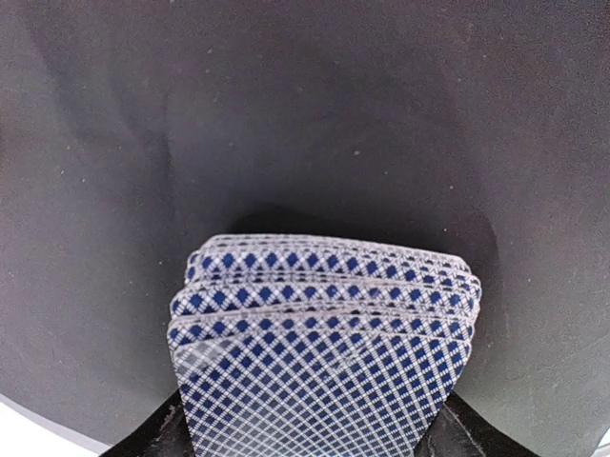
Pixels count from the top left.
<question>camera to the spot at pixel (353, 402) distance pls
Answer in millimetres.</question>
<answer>about 66 mm</answer>
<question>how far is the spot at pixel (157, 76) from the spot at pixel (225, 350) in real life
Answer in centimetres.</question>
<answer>about 6.0 cm</answer>
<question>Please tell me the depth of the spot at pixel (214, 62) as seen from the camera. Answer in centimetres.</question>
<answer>about 6.0 cm</answer>
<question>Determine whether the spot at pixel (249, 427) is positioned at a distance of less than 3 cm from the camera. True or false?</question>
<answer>false</answer>
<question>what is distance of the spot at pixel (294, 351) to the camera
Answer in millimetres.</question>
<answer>about 62 mm</answer>
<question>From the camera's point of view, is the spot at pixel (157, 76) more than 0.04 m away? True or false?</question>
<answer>true</answer>
